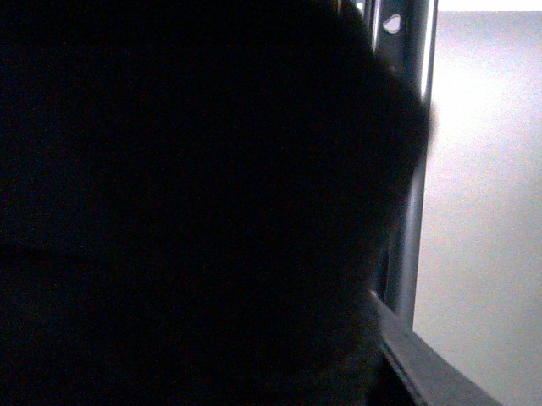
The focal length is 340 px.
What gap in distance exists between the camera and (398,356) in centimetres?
6.7

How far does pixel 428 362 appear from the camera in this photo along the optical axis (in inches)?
2.64

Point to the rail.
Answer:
(410, 245)

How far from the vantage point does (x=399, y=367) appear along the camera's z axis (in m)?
0.065

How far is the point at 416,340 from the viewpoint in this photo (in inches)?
2.85

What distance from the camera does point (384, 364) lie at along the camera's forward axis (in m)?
0.066

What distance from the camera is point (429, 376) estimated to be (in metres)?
0.065
